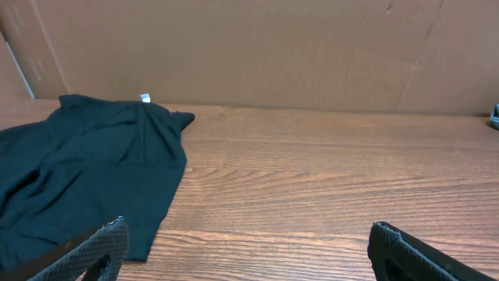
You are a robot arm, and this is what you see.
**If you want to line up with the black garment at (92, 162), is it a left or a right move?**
Left.

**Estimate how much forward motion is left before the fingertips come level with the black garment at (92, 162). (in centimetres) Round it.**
22 cm.

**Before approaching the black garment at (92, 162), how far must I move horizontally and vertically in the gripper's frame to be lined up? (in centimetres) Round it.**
21 cm to the left, 10 cm down.

